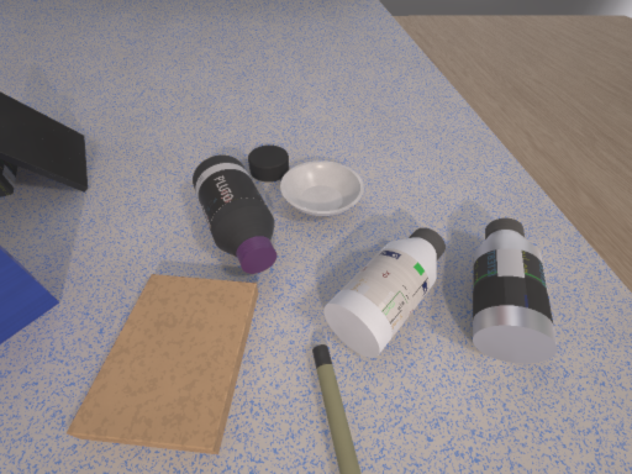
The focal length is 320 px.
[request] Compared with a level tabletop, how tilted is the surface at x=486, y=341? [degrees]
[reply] 90
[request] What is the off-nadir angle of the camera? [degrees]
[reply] 42
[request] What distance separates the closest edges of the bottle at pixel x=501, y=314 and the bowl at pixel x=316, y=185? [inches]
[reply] 4
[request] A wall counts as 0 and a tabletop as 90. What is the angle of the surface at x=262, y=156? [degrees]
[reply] 90
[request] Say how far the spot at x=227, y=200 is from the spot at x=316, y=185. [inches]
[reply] 5
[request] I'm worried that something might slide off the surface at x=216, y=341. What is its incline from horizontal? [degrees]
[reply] 0
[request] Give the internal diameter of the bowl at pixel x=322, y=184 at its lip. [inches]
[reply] 3
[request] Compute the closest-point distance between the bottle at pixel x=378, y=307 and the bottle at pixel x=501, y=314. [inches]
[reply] 1
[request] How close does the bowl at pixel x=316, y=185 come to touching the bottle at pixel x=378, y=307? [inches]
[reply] 2
